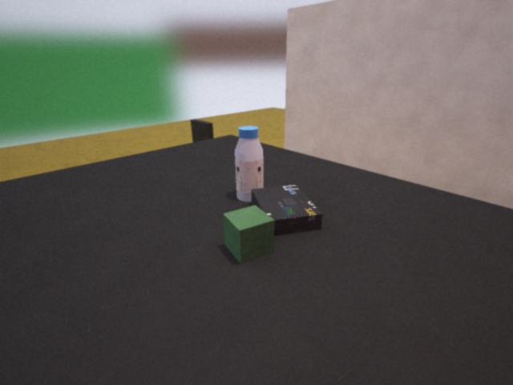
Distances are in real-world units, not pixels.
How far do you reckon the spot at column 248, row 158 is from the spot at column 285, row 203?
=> 91 millimetres
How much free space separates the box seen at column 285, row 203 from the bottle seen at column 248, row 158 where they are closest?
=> 4 millimetres
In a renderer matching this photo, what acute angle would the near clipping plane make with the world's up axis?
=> 24°
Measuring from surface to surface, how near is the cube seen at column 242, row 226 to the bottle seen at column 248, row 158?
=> 100 millimetres
